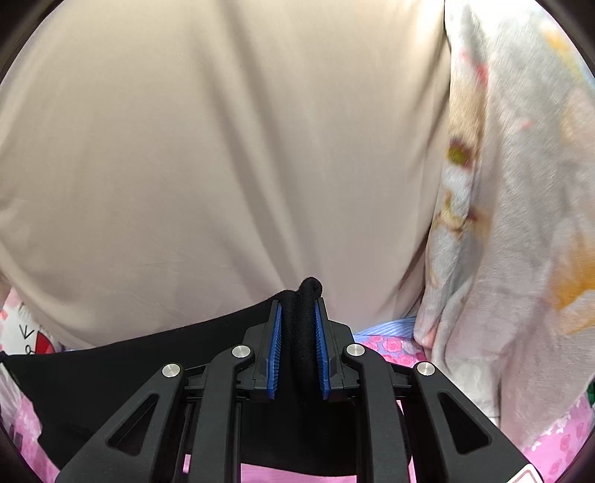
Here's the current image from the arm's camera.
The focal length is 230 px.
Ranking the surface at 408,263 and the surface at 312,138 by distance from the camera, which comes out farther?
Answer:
The surface at 408,263
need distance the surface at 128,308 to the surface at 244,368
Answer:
Approximately 14.3 inches
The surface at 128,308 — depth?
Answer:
Approximately 12.2 inches
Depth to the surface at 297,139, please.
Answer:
Approximately 8.9 inches
